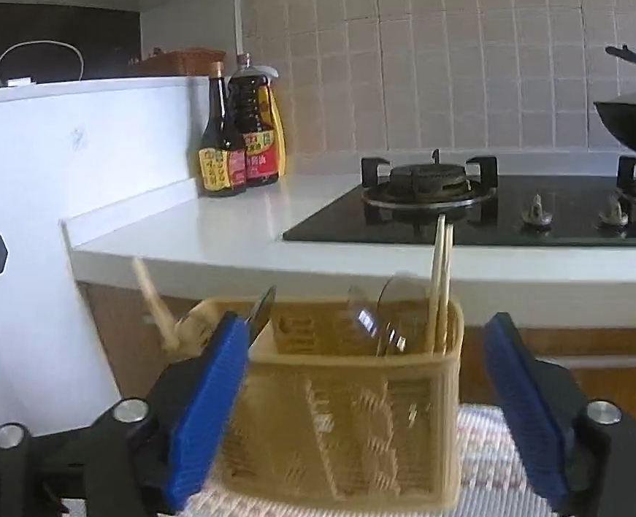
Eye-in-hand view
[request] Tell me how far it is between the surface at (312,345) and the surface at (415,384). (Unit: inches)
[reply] Around 4 inches
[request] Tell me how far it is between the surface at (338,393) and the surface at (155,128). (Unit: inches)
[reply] Around 29 inches
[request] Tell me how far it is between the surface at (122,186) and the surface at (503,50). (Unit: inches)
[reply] Around 32 inches
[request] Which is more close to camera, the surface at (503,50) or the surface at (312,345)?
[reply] The surface at (312,345)
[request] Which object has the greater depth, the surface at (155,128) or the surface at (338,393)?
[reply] The surface at (155,128)
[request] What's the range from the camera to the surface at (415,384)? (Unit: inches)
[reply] Around 9 inches
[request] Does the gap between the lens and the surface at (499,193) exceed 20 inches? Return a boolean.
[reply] True
